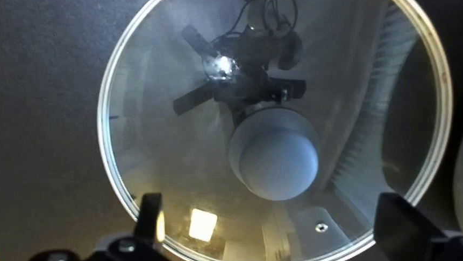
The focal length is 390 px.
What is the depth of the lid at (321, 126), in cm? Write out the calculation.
Actual size ≈ 26.5 cm
Edges: (98, 126), (449, 126)
Apparent size = 449 − 98 = 351 px
Distance = focal length × actual size ÷ apparent size = 390 × 26.5 ÷ 351 = 29.4 cm
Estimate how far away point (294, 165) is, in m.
0.259
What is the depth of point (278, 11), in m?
0.271
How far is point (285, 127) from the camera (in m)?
0.261
